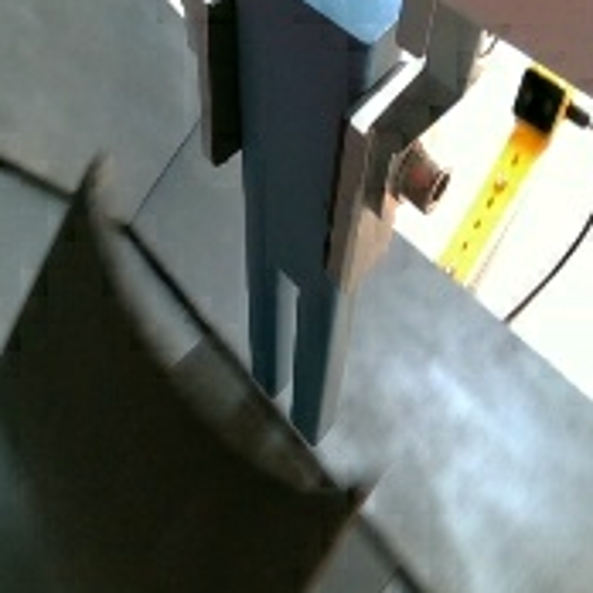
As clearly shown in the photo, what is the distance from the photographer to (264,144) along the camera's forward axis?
149 millimetres

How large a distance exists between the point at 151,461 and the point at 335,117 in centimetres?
8.3

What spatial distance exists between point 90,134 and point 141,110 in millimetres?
72

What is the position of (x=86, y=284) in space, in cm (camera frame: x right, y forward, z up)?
(-6.6, 16.4, 0.3)

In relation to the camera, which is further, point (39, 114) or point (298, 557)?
point (39, 114)

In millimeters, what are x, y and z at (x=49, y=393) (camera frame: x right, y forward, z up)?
(-79, 165, -23)

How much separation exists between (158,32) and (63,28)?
12.7 cm

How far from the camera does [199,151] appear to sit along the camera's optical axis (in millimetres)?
543

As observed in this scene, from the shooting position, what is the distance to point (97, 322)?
160 mm

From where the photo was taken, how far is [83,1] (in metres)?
0.44

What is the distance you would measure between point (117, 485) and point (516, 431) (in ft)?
1.06

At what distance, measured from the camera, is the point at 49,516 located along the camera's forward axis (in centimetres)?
15.6

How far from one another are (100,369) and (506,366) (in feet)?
1.15

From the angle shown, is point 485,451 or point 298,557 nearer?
point 298,557

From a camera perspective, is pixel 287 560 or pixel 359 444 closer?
pixel 287 560

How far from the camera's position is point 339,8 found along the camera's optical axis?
4.56 inches

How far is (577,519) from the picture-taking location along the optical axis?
0.36m

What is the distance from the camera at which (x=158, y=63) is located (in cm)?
52.3

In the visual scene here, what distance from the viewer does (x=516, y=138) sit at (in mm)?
529

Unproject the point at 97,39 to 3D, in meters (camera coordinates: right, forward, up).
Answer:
(-0.172, 0.448, 0.167)

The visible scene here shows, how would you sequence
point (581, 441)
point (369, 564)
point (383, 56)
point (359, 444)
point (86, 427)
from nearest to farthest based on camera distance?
point (383, 56) < point (86, 427) < point (369, 564) < point (359, 444) < point (581, 441)

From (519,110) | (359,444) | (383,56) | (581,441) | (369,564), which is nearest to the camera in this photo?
(383,56)

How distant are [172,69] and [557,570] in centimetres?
46.3
